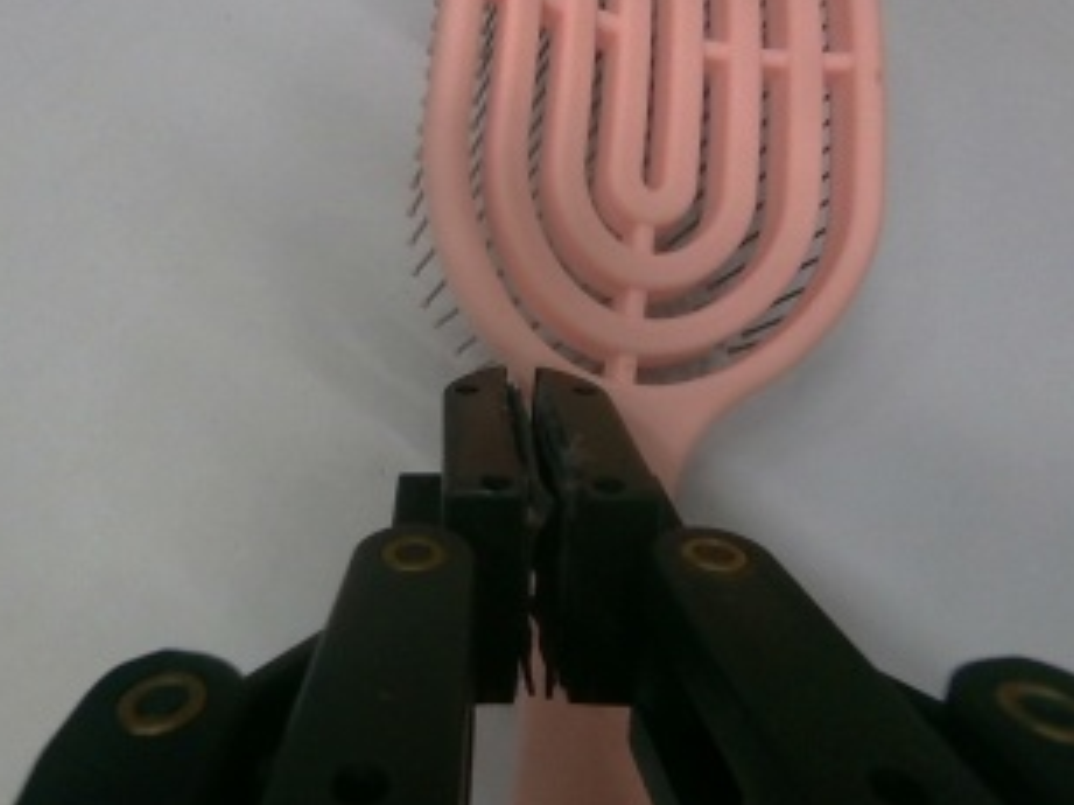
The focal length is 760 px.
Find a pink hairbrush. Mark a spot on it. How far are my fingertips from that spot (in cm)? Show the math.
Where the fingertips would meet: at (503, 439), depth ~ 11.2 cm
Pink hairbrush: at (648, 201), depth ~ 11.5 cm
Forward = object depth - fingertip depth = 11.5 - 11.2 = 0.3 cm
Right of the fingertips ~ 2.2 cm
Down from the fingertips ~ -3.6 cm
Total distance = sqrt(forward**2 + right**2 + down**2) = sqrt(0.3**2 + 2.2**2 + (-3.6)**2) = 4.2 cm
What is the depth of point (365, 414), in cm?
13.7
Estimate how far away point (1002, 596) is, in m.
0.128
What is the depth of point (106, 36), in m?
0.161
